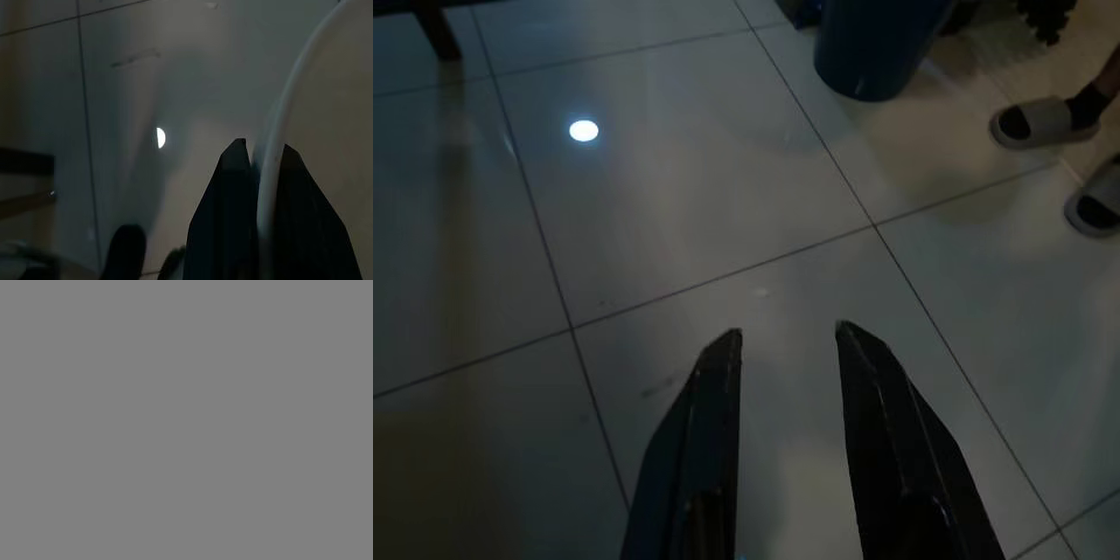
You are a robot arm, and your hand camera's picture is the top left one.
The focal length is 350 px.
Q1. Is the separation between the surface at (79, 117) and the camera under 200 centimetres?
A1. yep

Q2. Give me the depth of the surface at (261, 215). Use cm. Leave out the unit.
A2. 7.1

Q3. what depth is the surface at (300, 200) at
Use cm. Leave out the unit.
A3. 7.2

Q4. So how far away from us is the surface at (349, 262) in this picture? Use cm. Leave out the unit.
A4. 6.5

Q5. Judging by depth only, is the surface at (60, 161) nearer to the viewer than the surface at (272, 230)?
A5. nope

